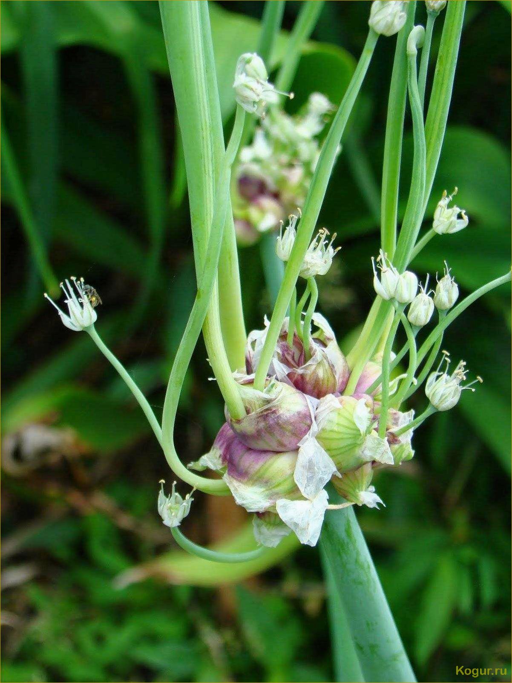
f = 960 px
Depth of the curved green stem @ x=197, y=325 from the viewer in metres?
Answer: 0.17 m
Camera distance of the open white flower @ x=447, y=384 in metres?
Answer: 0.19 m
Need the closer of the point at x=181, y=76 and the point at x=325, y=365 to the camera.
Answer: The point at x=181, y=76
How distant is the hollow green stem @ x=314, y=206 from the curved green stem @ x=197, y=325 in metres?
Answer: 0.03 m
